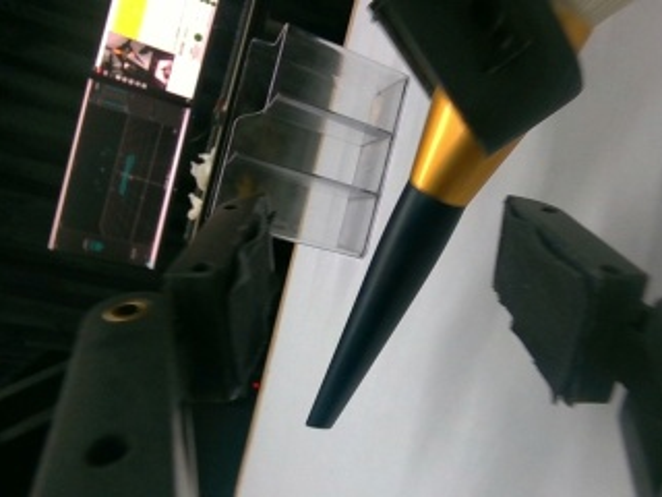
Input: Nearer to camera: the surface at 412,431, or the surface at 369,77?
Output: the surface at 412,431
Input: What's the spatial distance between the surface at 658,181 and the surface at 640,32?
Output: approximately 5.2 centimetres
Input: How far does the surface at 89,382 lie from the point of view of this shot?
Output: approximately 6.2 centimetres
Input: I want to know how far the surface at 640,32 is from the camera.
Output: approximately 13.3 centimetres
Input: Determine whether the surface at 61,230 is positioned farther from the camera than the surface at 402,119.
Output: yes
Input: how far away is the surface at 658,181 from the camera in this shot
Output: approximately 11.8 centimetres
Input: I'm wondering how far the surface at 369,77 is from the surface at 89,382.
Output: approximately 26.8 centimetres
